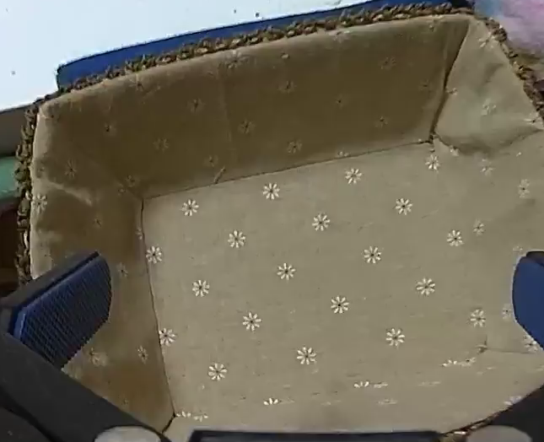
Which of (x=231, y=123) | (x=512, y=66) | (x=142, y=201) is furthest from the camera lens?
(x=142, y=201)

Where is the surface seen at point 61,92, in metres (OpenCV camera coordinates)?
(-0.098, -0.057, 0.275)

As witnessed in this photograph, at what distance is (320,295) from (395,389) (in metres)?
0.062

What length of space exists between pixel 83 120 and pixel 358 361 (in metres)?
0.178

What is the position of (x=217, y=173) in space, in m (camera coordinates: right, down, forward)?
(-0.030, -0.025, 0.340)

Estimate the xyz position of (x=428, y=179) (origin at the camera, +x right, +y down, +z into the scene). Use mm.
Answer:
(85, -22, 336)

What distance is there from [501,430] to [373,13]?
0.240 metres

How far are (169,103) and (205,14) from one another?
0.217ft

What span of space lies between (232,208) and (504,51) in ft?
0.539

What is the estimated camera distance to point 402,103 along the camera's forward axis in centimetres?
31.6

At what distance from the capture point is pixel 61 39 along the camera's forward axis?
1.075 ft

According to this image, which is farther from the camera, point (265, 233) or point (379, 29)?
point (265, 233)

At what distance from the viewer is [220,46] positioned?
276 mm

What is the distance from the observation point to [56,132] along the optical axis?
0.277 metres

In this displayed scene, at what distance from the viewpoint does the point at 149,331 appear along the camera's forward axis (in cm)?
32.0

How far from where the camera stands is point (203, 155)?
0.326 metres

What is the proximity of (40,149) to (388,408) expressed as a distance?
0.202 metres

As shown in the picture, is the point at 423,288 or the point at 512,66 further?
the point at 423,288

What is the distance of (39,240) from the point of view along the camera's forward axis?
0.259 metres

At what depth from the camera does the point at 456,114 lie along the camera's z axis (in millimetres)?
306

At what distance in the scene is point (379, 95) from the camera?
1.012 feet

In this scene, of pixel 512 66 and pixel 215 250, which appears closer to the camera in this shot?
pixel 512 66

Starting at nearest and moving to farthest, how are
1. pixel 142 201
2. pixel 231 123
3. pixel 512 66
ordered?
pixel 512 66 → pixel 231 123 → pixel 142 201
